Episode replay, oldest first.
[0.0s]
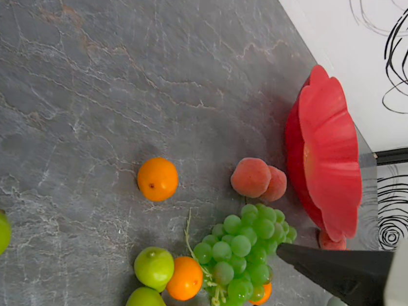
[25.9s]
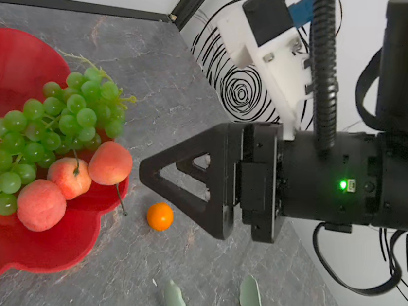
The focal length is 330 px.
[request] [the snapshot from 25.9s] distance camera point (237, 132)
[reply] 19.1 centimetres.
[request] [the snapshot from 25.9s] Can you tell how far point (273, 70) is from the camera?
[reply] 21.4 centimetres.
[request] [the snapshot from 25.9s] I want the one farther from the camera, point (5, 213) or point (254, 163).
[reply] Point (5, 213).
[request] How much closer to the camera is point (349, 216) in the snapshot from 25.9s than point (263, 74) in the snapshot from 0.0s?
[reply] 26.6 centimetres.
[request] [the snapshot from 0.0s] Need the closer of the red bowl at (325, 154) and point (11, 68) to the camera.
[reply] Point (11, 68).
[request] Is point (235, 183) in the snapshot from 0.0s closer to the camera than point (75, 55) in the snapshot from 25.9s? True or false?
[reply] True.
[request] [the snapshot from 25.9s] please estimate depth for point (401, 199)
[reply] 18.3 centimetres.
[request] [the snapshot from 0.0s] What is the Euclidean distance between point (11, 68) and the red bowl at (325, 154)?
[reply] 51.4 centimetres.
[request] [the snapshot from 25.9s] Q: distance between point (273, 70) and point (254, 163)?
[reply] 6.3 centimetres.
